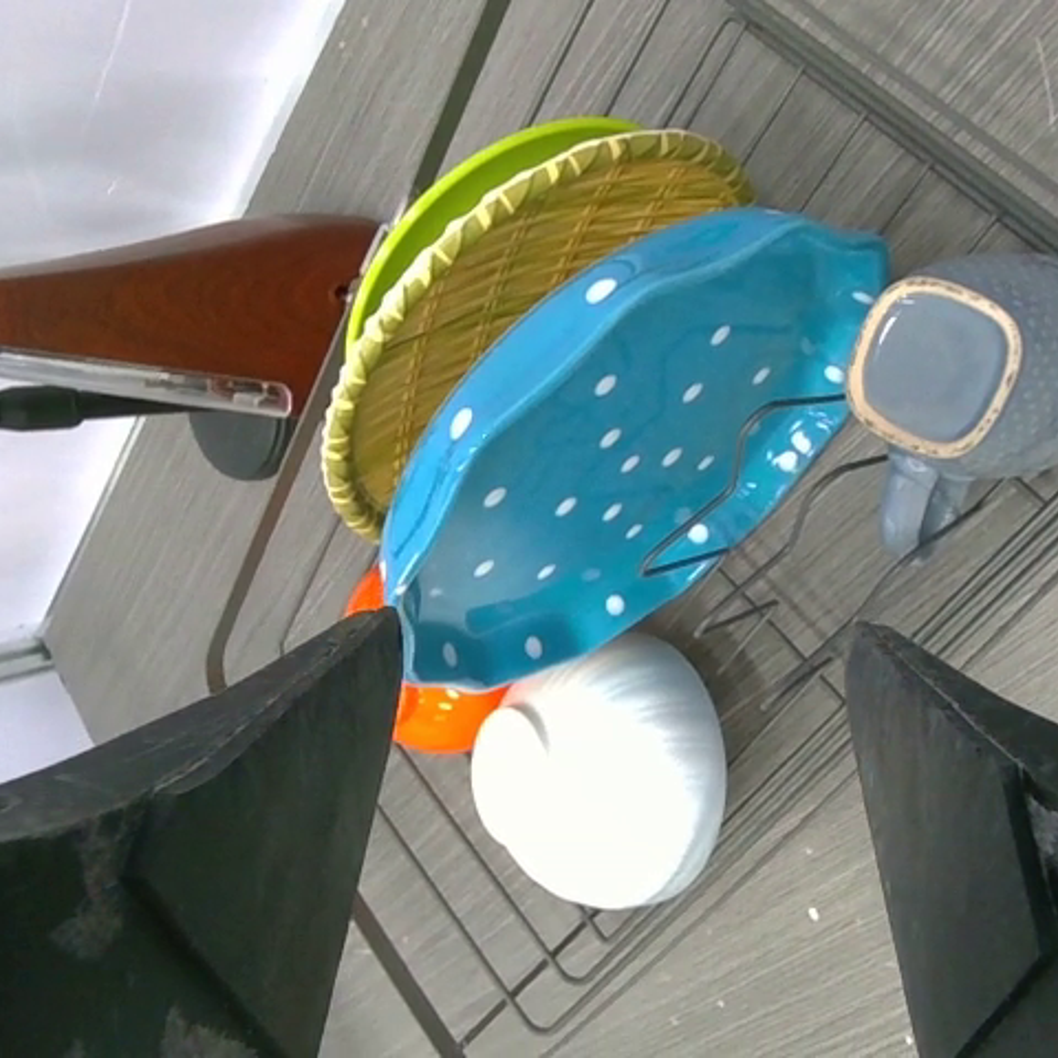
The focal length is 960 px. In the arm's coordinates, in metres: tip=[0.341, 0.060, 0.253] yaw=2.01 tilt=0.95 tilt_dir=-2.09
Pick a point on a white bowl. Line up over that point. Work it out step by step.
White bowl: pixel (600, 759)
Spot straight below the gripper: (1049, 500)
Error right in the picture ≈ -0.132 m
Error up in the picture ≈ -0.102 m
Picture right, in the arm's axes = (cos(yaw), sin(yaw)) = (cos(2.01), sin(2.01)) = (-0.425, 0.905)
Picture up, in the arm's axes = (-sin(yaw), cos(yaw)) = (-0.905, -0.425)
Move = error right · picture right + error up · picture up = -0.132 · (-0.425, 0.905) + (-0.102) · (-0.905, -0.425) = (0.148, -0.076) m
New position = tip + move = (0.341, 0.060) + (0.148, -0.076) = (0.489, -0.016) m
Distance to move = √(0.148² + (-0.076)²) = 0.166 m
Lined up to begin with (within 0.02 m)? 0.166 ≥ 0.02, so no
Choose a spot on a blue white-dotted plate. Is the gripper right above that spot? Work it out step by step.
Blue white-dotted plate: pixel (574, 450)
Spot straight below the gripper: (1049, 500)
Error right in the picture ≈ -0.097 m
Error up in the picture ≈ 0.019 m
Picture right, in the arm's axes = (cos(yaw), sin(yaw)) = (cos(2.01), sin(2.01)) = (-0.425, 0.905)
Picture up, in the arm's axes = (-sin(yaw), cos(yaw)) = (-0.905, -0.425)
Move = error right · picture right + error up · picture up = -0.097 · (-0.425, 0.905) + 0.019 · (-0.905, -0.425) = (0.024, -0.096) m
New position = tip + move = (0.341, 0.060) + (0.024, -0.096) = (0.365, -0.036) m
Distance to move = √(0.024² + (-0.096)²) = 0.099 m
Lined up (within 0.02 m)? 0.099 ≥ 0.02, so no
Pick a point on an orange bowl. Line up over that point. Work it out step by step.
Orange bowl: pixel (446, 721)
Spot straight below the gripper: (1049, 500)
Error right in the picture ≈ -0.242 m
Error up in the picture ≈ -0.118 m
Picture right, in the arm's axes = (cos(yaw), sin(yaw)) = (cos(2.01), sin(2.01)) = (-0.425, 0.905)
Picture up, in the arm's axes = (-sin(yaw), cos(yaw)) = (-0.905, -0.425)
Move = error right · picture right + error up · picture up = -0.242 · (-0.425, 0.905) + (-0.118) · (-0.905, -0.425) = (0.210, -0.169) m
New position = tip + move = (0.341, 0.060) + (0.210, -0.169) = (0.551, -0.109) m
Distance to move = √(0.210² + (-0.169)²) = 0.270 m
Lined up to begin with (within 0.02 m)? 0.270 ≥ 0.02, so no
